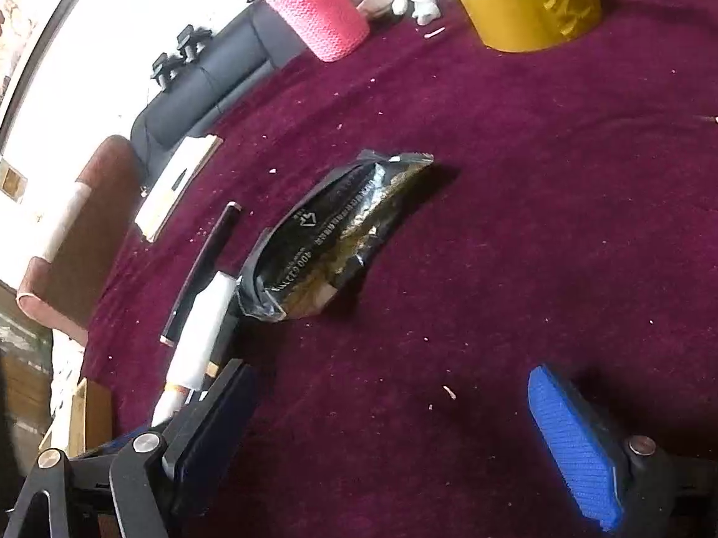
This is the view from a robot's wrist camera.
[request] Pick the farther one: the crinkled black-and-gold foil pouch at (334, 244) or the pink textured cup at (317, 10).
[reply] Measured from the camera, the farther of the crinkled black-and-gold foil pouch at (334, 244) and the pink textured cup at (317, 10) is the pink textured cup.
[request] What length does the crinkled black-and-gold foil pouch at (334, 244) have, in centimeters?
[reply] Along its longest axis, the crinkled black-and-gold foil pouch at (334, 244) measures 13.0 centimeters.
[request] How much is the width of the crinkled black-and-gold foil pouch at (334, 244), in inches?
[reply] In reality, the crinkled black-and-gold foil pouch at (334, 244) is 2.0 inches wide.
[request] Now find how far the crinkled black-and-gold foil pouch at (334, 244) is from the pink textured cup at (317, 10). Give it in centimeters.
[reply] The 3D distance between the pink textured cup at (317, 10) and the crinkled black-and-gold foil pouch at (334, 244) comes to 33.5 centimeters.
